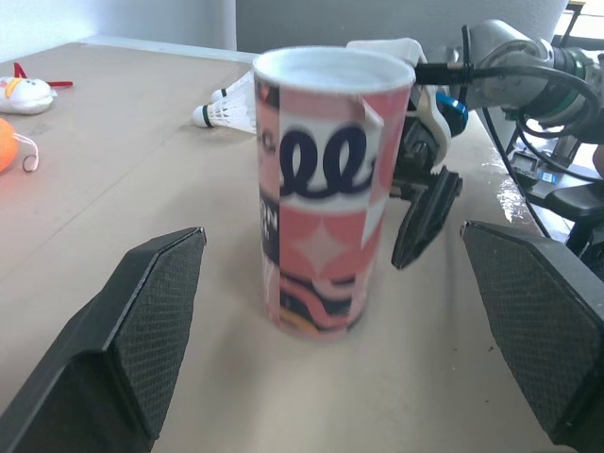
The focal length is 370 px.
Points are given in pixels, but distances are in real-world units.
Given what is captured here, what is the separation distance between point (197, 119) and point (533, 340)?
0.427 m

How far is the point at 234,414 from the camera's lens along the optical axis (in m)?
0.174

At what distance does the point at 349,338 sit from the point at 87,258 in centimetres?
18.8

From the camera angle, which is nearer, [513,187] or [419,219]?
[419,219]

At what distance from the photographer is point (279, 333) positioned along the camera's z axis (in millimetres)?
214

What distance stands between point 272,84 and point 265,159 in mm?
33

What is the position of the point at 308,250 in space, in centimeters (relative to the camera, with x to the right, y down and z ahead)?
(0.2, 1.2, 17.5)

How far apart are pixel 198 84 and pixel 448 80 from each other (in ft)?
1.551

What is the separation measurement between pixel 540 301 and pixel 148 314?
0.073 metres

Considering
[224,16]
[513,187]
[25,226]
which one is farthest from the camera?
[224,16]

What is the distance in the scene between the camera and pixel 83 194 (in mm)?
320

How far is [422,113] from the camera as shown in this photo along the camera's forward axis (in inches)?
9.55

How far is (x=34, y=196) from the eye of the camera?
0.313 m

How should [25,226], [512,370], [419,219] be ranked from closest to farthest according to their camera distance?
[512,370] < [419,219] < [25,226]

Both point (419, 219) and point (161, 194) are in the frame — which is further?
point (161, 194)

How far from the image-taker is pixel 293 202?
0.164m

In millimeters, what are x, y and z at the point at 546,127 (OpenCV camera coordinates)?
(228, -90, 346)

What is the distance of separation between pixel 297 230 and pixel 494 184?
0.984 ft

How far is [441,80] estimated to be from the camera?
0.726ft

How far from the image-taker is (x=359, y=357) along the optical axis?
206 millimetres

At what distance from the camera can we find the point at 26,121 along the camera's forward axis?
432 millimetres

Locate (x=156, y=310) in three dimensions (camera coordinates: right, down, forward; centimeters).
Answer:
(-2.8, 1.6, 7.0)

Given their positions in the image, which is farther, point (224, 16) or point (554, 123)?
point (224, 16)
